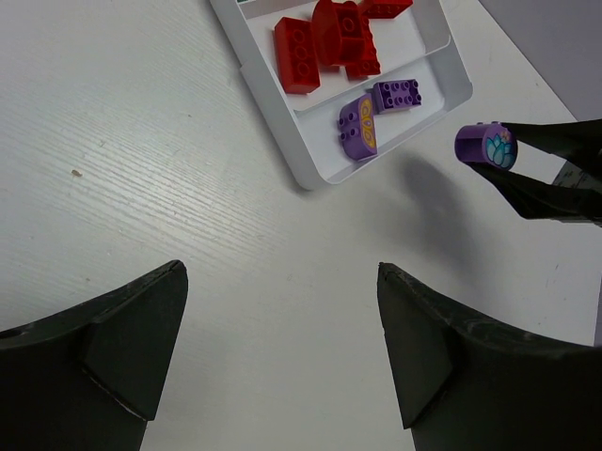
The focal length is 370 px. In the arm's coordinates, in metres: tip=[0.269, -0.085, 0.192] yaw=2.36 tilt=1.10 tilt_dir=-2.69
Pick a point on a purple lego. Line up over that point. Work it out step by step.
Purple lego: pixel (356, 119)
Where the gripper would land: (168, 270)
Gap right in the image ≈ 0.167 m
Gap up in the image ≈ 0.151 m
Image right, in the arm's axes = (cos(yaw), sin(yaw)) = (cos(2.36), sin(2.36)) = (-0.710, 0.704)
Image up, in the arm's axes = (-sin(yaw), cos(yaw)) = (-0.704, -0.710)
Move = gap right × image right + gap up × image up = 0.167 × (-0.710, 0.704) + 0.151 × (-0.704, -0.710) = (-0.225, 0.010) m
Goal = tip + move = (0.269, -0.085) + (-0.225, 0.010) = (0.044, -0.075) m
Length of the move = √((-0.225)² + 0.010²) = 0.225 m
Lined up before the move (within 0.02 m)? 0.225 ≥ 0.02, so no
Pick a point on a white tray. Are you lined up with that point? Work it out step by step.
White tray: pixel (415, 44)
Where the gripper would land: (168, 270)
Gap right in the image ≈ 0.285 m
Gap up in the image ≈ 0.283 m
Image right, in the arm's axes = (cos(yaw), sin(yaw)) = (cos(2.36), sin(2.36)) = (-0.710, 0.704)
Image up, in the arm's axes = (-sin(yaw), cos(yaw)) = (-0.704, -0.710)
Move = gap right × image right + gap up × image up = 0.285 × (-0.710, 0.704) + 0.283 × (-0.704, -0.710) = (-0.402, 0.000) m
Goal = tip + move = (0.269, -0.085) + (-0.402, 0.000) = (-0.133, -0.085) m
Length of the move = √((-0.402)² + 0.000²) = 0.402 m
Lined up (within 0.02 m)? 0.402 ≥ 0.02, so no
